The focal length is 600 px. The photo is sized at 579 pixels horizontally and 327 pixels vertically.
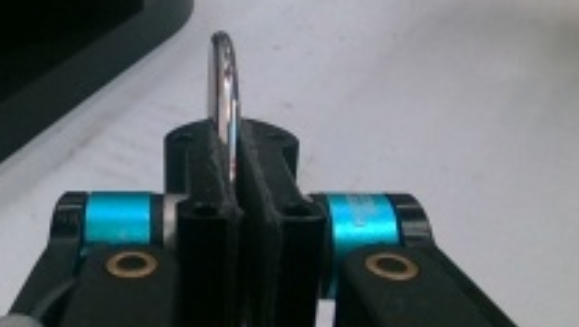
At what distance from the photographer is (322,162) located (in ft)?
0.948

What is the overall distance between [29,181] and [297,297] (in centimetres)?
20.5

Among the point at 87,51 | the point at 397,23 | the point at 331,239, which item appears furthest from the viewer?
the point at 397,23

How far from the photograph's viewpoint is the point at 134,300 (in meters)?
0.065

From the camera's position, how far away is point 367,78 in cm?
34.6

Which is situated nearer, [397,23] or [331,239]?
[331,239]

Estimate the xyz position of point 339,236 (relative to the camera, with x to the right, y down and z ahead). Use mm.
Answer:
(7, 10, 88)

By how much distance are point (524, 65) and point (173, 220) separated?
0.331 metres

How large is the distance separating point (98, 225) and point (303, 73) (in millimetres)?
268

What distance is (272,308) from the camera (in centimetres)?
8.6

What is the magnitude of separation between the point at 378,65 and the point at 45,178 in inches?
7.80

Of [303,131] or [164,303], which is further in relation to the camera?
[303,131]

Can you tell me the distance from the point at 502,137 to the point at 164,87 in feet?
0.564

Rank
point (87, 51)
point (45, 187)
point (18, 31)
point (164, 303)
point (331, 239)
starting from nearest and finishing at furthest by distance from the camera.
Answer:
point (164, 303) < point (331, 239) < point (45, 187) < point (87, 51) < point (18, 31)

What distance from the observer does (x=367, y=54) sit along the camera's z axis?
0.366 metres

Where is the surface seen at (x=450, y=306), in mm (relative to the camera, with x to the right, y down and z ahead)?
(17, 16, 71)

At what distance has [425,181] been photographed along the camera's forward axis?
0.947ft

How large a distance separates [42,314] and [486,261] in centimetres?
21.8

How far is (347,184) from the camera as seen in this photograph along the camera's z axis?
0.281m

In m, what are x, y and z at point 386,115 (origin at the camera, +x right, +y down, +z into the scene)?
(0.048, -0.025, 0.324)

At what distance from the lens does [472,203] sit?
282mm

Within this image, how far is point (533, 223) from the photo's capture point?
10.94 inches
